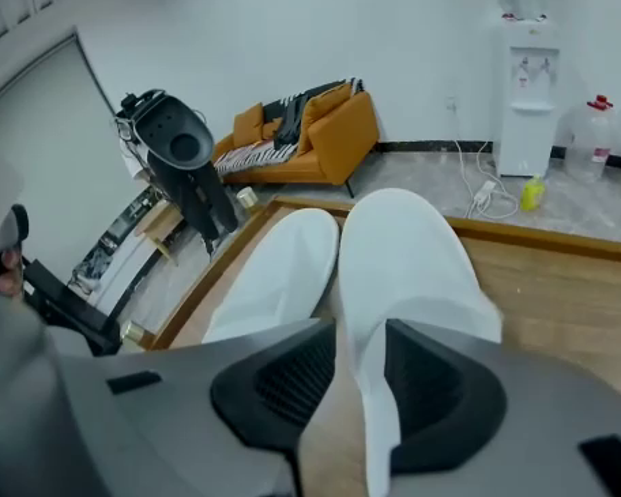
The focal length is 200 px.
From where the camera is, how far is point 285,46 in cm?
117.7

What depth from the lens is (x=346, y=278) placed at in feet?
0.47

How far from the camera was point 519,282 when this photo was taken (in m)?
0.10

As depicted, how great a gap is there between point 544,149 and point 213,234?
228.6 cm

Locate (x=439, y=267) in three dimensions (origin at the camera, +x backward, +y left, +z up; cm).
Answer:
(-11.2, -7.9, -1.4)

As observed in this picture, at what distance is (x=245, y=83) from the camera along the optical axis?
167.5cm

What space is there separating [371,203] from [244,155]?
1.86 meters

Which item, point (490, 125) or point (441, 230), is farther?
point (490, 125)

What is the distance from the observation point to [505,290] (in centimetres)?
10.9

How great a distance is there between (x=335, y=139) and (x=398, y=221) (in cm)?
110.4

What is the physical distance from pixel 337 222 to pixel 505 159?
120.8 cm

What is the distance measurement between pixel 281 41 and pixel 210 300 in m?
1.89

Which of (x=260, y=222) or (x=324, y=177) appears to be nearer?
(x=260, y=222)

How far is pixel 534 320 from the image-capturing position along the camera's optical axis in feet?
0.29

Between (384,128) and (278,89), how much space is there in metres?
1.05

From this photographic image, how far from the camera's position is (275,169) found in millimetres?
1429

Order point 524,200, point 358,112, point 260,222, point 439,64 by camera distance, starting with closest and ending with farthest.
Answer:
point 260,222
point 524,200
point 439,64
point 358,112

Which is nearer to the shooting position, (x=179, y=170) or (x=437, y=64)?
(x=437, y=64)

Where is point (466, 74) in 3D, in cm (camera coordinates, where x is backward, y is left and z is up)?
(-68.5, -84.4, 99.7)

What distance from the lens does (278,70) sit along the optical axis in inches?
54.55

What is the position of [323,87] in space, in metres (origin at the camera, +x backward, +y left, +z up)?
(-1.293, -0.043, 1.223)

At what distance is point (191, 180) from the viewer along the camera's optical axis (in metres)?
1.31

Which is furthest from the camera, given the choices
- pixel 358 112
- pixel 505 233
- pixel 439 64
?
pixel 358 112
